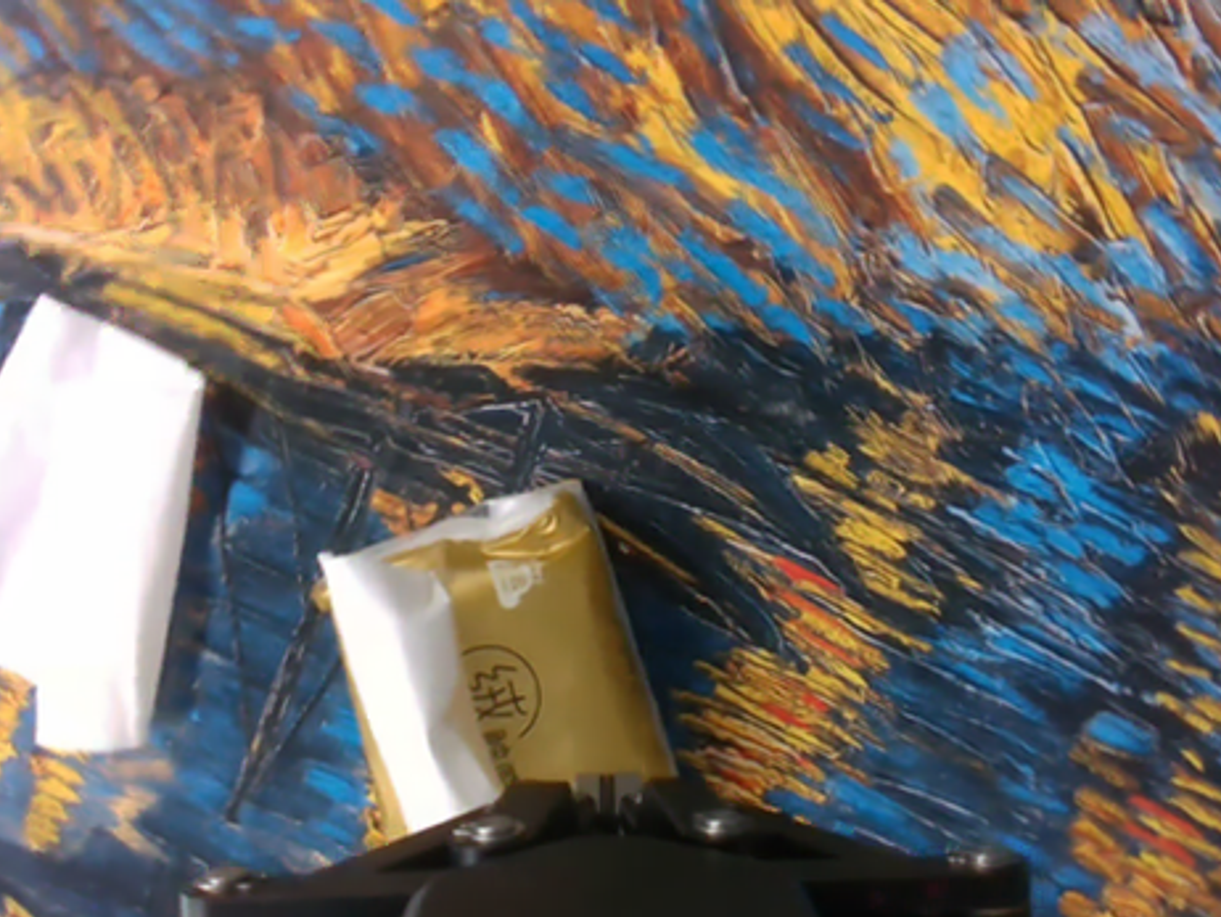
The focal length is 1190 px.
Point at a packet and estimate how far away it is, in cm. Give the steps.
Position in the image: (500, 696)
Edge pixels: (353, 692), (628, 626)
Size in pixels = sqrt((628 - 353)^2 + (692 - 626)^2) = 283 px
True size ≈ 8.8 cm
Depth = focal length * true size / size in pixels = 1190 * 8.8 / 283 = 37.0 cm
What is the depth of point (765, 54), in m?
0.399
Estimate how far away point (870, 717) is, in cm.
41.1
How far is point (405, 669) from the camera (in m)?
0.355
